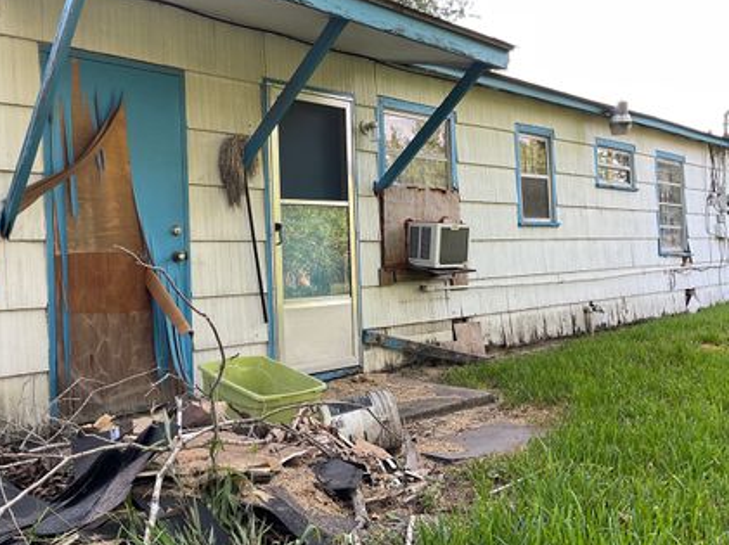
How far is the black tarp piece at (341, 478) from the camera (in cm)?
271.3
